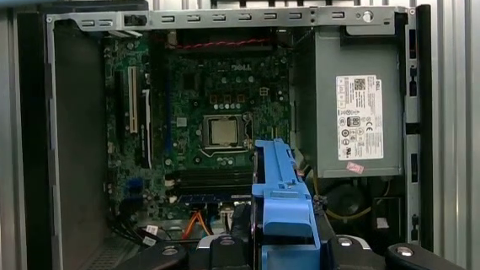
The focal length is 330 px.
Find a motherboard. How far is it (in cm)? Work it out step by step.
Position in the image: (189, 112)
Opposite edges: (107, 128), (289, 124)
Size in pixels = sqrt((289 - 107)^2 + (128 - 124)^2) = 182 px
Physical size: about 24.2 cm
Depth = focal length * physical size / size in pixels = 330 * 24.2 / 182 = 43.9 cm
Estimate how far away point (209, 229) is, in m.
0.410
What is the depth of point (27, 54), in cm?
28.1
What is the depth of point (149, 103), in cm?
37.1
